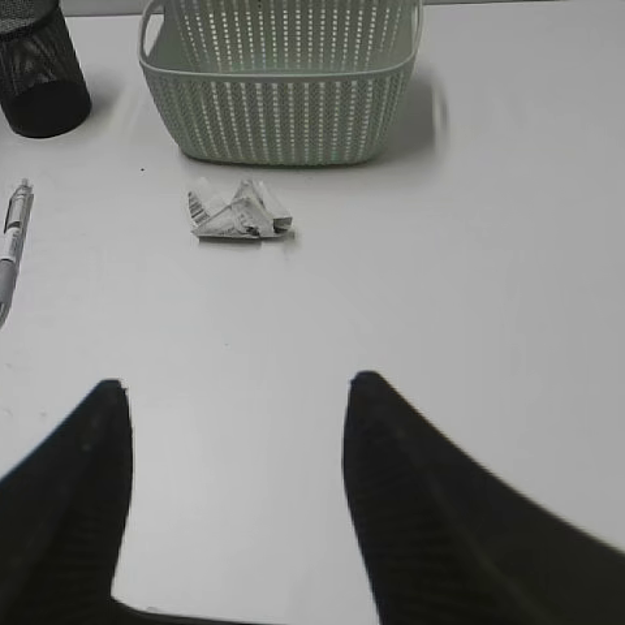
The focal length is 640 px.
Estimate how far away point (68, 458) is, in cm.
8.8
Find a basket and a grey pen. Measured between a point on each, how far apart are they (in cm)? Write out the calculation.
Basket: at (258, 81), depth ~ 44.1 cm
Grey pen: at (21, 202), depth ~ 51.2 cm
Offset across the image ~ 20.2 cm
Depth offset = 51.2 - 44.1 = 7.1 cm
Distance = sqrt(offset across the image**2 + depth offset**2) = sqrt(20.2**2 + 7.1**2) = 21.4 cm
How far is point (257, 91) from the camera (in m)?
0.45
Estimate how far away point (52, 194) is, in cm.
52.0
